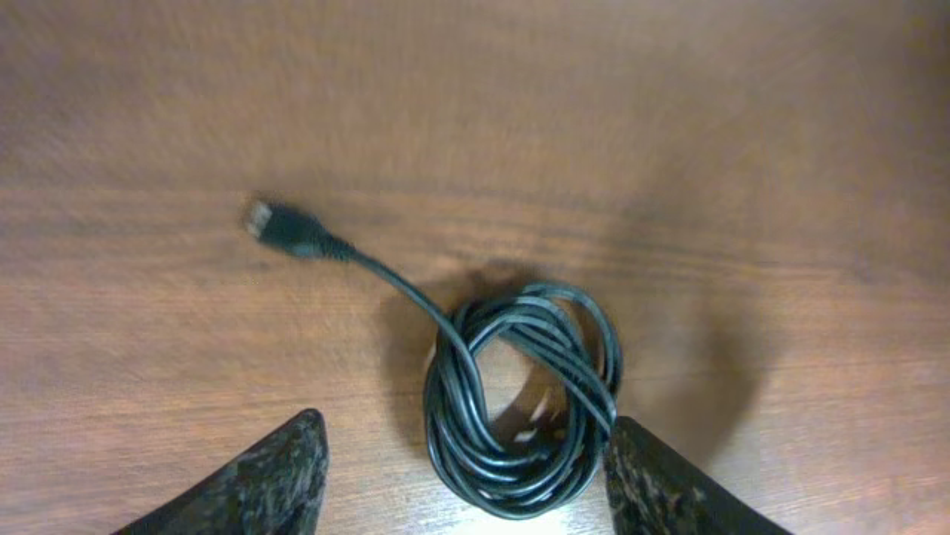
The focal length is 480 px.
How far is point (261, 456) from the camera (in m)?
0.072
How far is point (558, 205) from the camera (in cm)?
30.3
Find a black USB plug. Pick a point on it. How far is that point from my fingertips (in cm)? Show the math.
Where the fingertips would meet: at (471, 439), depth ~ 9.5 cm
Black USB plug: at (285, 228), depth ~ 22.0 cm
Forward = object depth - fingertip depth = 22.0 - 9.5 = 12.5 cm
Right of the fingertips ~ -8.6 cm
Down from the fingertips ~ -5.2 cm
Total distance = sqrt(forward**2 + right**2 + down**2) = sqrt(12.5**2 + (-8.6)**2 + (-5.2)**2) = 16.0 cm
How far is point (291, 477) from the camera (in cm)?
7.4
